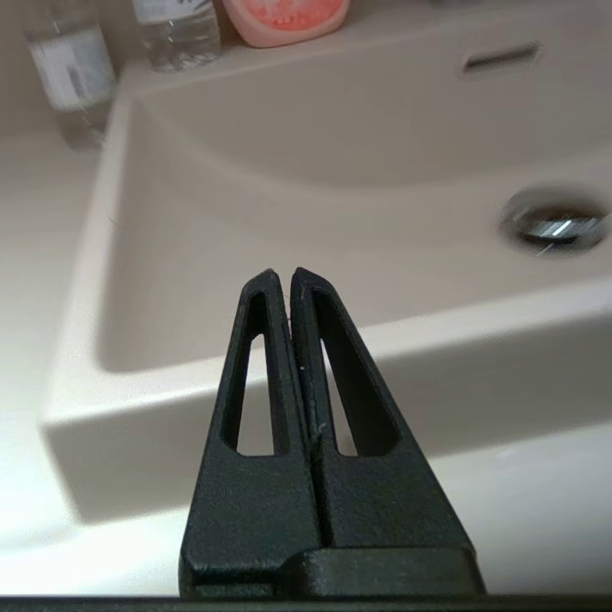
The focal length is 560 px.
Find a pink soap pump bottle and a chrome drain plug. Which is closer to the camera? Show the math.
Pink soap pump bottle: pixel (282, 28), depth: about 44.2 cm
Chrome drain plug: pixel (558, 219), depth: about 38.5 cm
Comparison: 38.5 < 44.2
Closer to the camera: chrome drain plug
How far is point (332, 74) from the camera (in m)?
0.427
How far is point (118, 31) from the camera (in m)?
0.480
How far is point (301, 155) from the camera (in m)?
0.447
